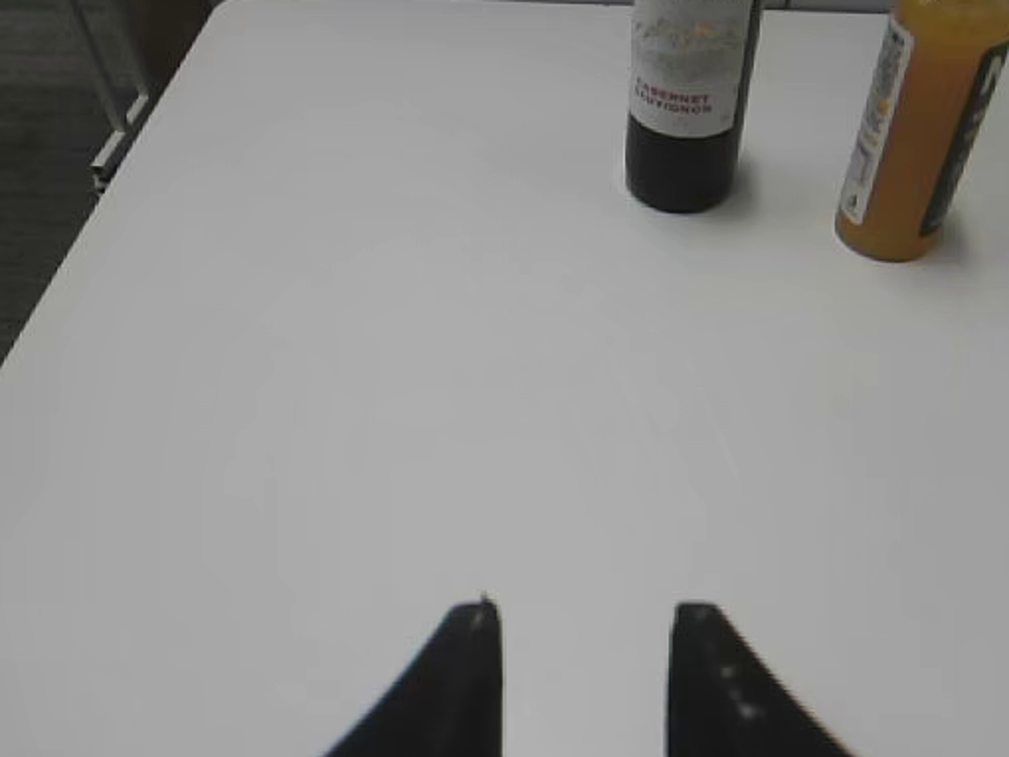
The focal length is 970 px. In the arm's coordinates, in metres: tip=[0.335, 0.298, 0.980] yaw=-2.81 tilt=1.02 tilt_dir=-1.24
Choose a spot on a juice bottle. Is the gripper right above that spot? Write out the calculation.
Juice bottle: at (922, 111)
Going straight down, the gripper lands: below the picture
Offset right in the picture ≈ 0.143 m
Offset up in the picture ≈ 0.309 m
Picture right, in the arm's axes = (cos(yaw), sin(yaw)) = (cos(-2.81), sin(-2.81)) = (-0.946, -0.326)
Picture up, in the arm's axes = (-sin(yaw), cos(yaw)) = (0.326, -0.946)
Move = offset right × picture right + offset up × picture up = 0.143 × (-0.946, -0.326) + 0.309 × (0.326, -0.946) = (-0.035, -0.339) m
Goal = tip + move = (0.335, 0.298) + (-0.035, -0.339) = (0.300, -0.041) m
Length of the move = √((-0.035)² + (-0.339)²) = 0.341 m
Lined up (within 0.02 m)? 0.341 ≥ 0.02, so no
